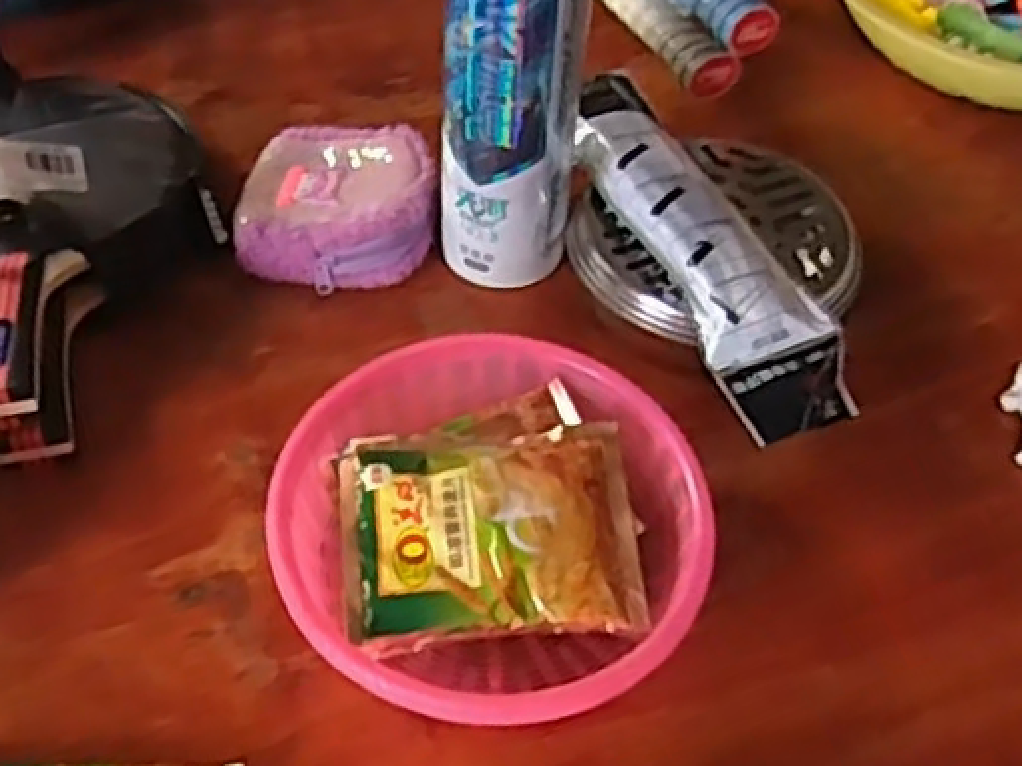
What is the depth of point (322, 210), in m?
0.601
